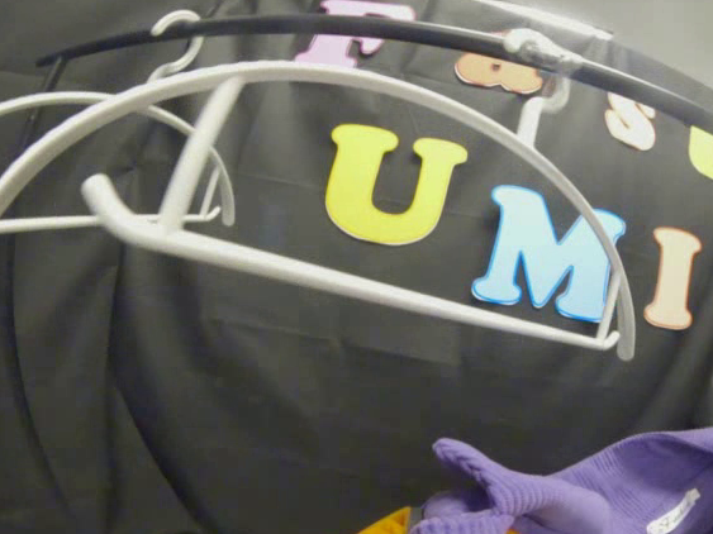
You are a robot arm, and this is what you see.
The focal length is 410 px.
### Depth-wise, pixel 279,451 or the rail located at 497,49: which comes first?
rail located at 497,49

### Could you estimate how far pixel 599,84 is from the camera in cm? Number only.
19.8

### Estimate depth: pixel 614,142. Use cm. Number only.
73.9

### What's the camera's distance to pixel 126,482 in cm? Number only.
88.5

### Under 34 centimetres from the camera, pixel 592,308?
No.

### how far apart pixel 279,451 and the rail located at 497,49
Use cm. Number only.
103.2

